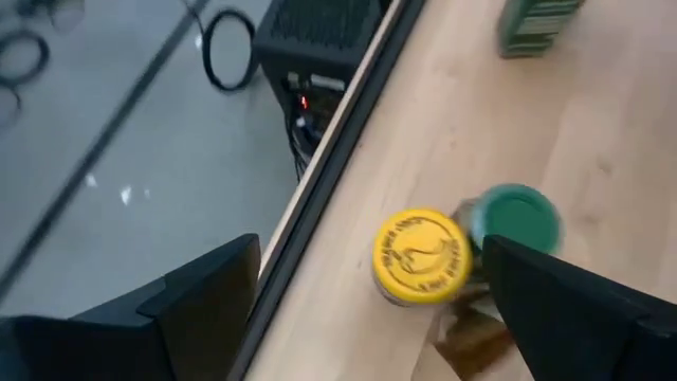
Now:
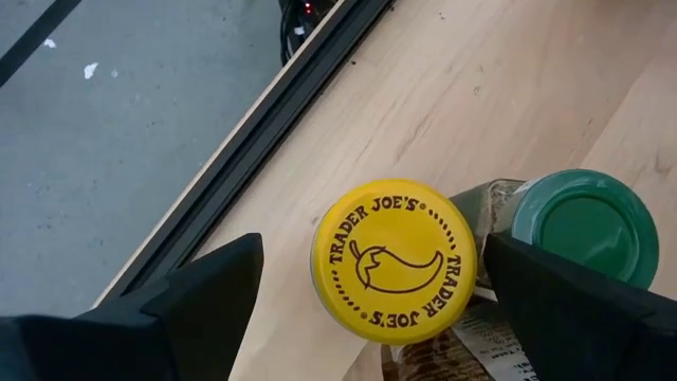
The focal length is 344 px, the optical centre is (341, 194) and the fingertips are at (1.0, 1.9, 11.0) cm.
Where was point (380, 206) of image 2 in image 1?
[402, 228]
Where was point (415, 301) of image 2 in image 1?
[440, 271]
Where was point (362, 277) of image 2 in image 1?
[406, 269]
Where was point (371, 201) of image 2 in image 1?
[397, 226]
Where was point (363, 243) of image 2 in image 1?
[399, 250]
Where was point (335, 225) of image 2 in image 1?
[381, 245]
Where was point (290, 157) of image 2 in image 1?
[331, 223]
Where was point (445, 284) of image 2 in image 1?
[454, 256]
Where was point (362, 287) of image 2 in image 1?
[408, 274]
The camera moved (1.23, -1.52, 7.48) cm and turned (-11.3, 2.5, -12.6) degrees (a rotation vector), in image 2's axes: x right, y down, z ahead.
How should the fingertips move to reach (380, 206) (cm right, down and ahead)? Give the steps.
Same point in image 1: (402, 228)
Lens distortion: small
Corrected for the turn = (402, 228) rotated by (11.3, -2.5, 12.6) degrees = (385, 171)
Disparity in y = 171 - 206 = -35 px
Pixels from centre = 171 - 194 = -23 px
Depth = (focal length × move down - pixels from centre × move ahead) / disparity = (344 × (-1.52) - (-23) × 7.48) / (-35) = (-522.88 - (-172.04)) / (-35) = -350.84 / (-35) = 10.0 cm
Right of the camera = (x - centre x) × depth / focal length = (380 - 341) × 10.0 / 344 = 1.1 cm
Down from the camera = (y - centre y) × depth / focal length = (206 - 194) × 10.0 / 344 = 0.3 cm
From the fingertips = (right, down, depth) - fingertips = (1.1, 0.3, 10.0) - (1.0, 1.9, 11.0) = (0.1, -1.6, -1.0) cm
If I closed now, would that point be between the fingertips? maybe
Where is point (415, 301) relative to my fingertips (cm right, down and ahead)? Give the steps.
Same point in image 1: (440, 271)
Lens distortion: small
Corrected for the turn = (440, 271) rotated by (11.3, -2.5, 12.6) degrees = (410, 219)
Disparity in y = 219 - 301 = -82 px
Pixels from centre = 219 - 194 = 25 px
Depth = (focal length × move down - pixels from centre × move ahead) / disparity = (344 × (-1.52) - 25 × 7.48) / (-82) = (-522.88 - 187) / (-82) = -709.88 / (-82) = 8.7 cm
Right of the camera = (x - centre x) × depth / focal length = (415 - 341) × 8.7 / 344 = 1.9 cm
Down from the camera = (y - centre y) × depth / focal length = (301 - 194) × 8.7 / 344 = 2.7 cm
From the fingertips = (right, down, depth) - fingertips = (1.9, 2.7, 8.7) - (1.0, 1.9, 11.0) = (0.9, 0.8, -2.3) cm
If I closed now, would that point be between the fingertips? yes
